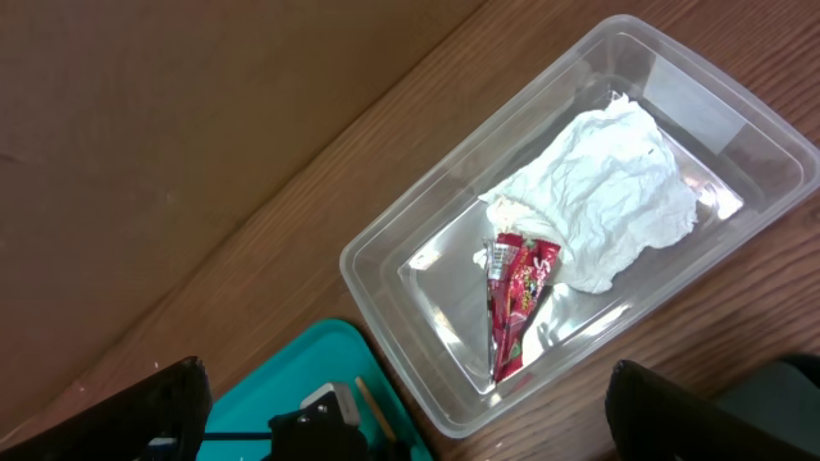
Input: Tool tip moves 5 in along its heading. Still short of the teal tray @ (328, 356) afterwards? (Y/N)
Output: Y
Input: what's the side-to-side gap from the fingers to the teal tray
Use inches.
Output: Left by 3.6 in
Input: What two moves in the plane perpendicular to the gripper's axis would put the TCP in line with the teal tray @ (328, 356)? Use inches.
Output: Left by 3.6 in and down by 10.4 in
